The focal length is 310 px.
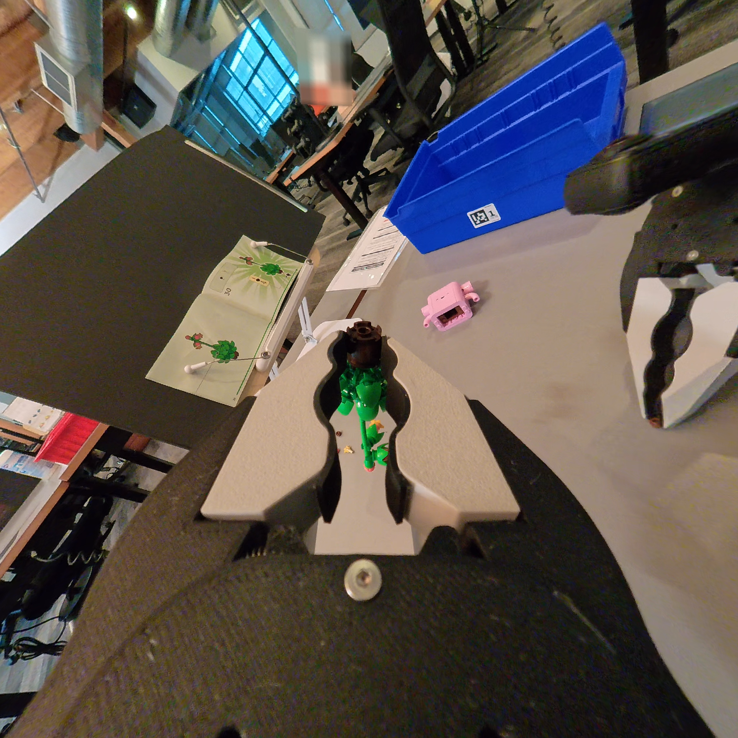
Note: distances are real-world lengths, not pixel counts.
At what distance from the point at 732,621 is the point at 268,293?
510 mm

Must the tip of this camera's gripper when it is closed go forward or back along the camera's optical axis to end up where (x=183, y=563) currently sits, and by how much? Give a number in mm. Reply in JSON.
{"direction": "back", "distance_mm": 97}

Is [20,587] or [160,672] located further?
[20,587]

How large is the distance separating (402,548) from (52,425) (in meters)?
3.960

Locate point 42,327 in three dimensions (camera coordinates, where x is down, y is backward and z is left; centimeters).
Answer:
(-4.4, -33.0, 34.7)

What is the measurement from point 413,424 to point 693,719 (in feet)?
0.206

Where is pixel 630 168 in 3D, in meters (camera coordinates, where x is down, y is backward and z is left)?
(-0.091, -0.141, -0.119)

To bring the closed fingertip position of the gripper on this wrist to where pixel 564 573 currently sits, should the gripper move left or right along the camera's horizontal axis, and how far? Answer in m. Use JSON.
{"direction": "right", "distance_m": 0.034}

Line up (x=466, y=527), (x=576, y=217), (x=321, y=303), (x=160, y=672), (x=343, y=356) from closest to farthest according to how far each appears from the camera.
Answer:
(x=160, y=672), (x=466, y=527), (x=343, y=356), (x=576, y=217), (x=321, y=303)

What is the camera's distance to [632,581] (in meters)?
0.194

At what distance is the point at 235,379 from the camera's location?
39.3cm

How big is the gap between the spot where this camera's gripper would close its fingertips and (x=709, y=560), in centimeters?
23.5

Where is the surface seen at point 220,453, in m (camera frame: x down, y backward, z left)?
(0.021, -0.077, 0.037)

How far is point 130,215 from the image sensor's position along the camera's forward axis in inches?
16.34

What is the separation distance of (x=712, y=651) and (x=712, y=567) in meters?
0.041

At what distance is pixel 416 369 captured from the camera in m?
0.109

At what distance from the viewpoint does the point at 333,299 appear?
0.720 metres

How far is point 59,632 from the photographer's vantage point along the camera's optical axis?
2.301m

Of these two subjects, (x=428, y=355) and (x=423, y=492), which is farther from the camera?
(x=428, y=355)

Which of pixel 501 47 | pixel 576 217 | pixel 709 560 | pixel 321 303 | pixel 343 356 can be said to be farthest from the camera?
pixel 501 47

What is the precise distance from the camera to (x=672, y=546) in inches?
7.52

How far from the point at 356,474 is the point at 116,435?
1.634 m

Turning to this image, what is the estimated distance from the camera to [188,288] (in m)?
0.412

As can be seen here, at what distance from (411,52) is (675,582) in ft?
8.203

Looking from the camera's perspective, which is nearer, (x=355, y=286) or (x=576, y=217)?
(x=576, y=217)

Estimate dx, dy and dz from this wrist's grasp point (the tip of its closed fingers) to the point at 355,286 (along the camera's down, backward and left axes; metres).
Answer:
(-0.168, -0.530, 0.030)

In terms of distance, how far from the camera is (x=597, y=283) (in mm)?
317
